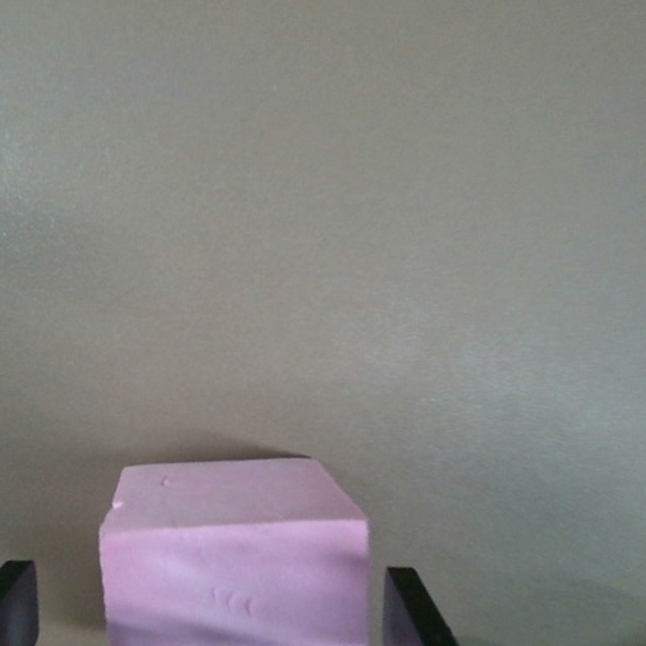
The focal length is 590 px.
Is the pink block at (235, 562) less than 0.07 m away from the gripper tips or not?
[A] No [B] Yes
B

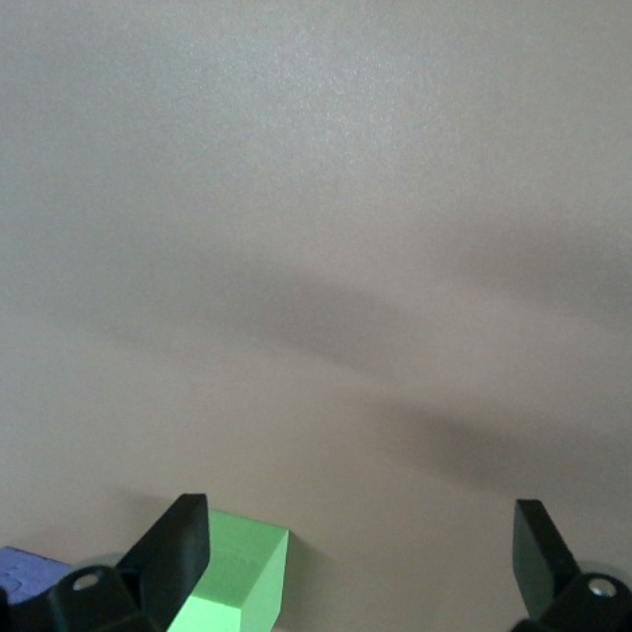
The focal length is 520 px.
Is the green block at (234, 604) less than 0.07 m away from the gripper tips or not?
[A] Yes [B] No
B

